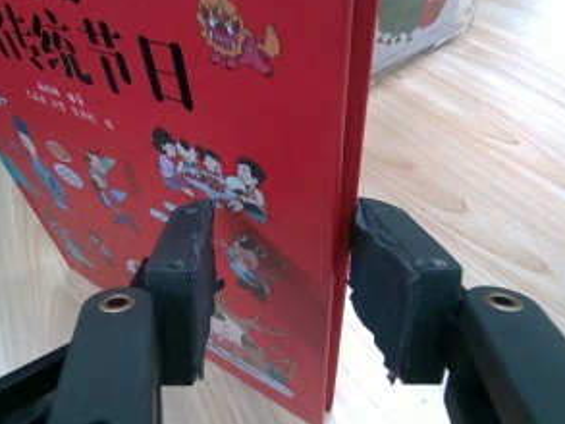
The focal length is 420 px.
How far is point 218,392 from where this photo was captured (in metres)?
0.198

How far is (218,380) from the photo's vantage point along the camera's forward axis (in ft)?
0.660

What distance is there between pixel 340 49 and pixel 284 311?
0.084 metres

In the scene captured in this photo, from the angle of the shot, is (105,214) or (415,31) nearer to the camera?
(105,214)

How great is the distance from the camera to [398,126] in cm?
29.4

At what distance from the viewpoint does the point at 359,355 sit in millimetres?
202

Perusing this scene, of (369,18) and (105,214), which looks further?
(105,214)

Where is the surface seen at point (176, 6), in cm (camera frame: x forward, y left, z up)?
(7.3, 1.9, 3.7)

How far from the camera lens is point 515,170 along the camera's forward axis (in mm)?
259

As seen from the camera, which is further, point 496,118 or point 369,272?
point 496,118

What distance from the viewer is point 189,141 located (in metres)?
0.094

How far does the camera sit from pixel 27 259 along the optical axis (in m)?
0.259

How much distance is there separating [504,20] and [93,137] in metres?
0.360

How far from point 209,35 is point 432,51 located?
31.6cm

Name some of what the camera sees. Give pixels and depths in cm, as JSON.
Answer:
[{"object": "book", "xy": [132, 122], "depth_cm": 10.4}]

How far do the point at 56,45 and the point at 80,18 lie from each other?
1.6 cm

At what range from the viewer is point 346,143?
0.247 feet

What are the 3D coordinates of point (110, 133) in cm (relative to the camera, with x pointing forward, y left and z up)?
(11.8, 5.0, 2.3)
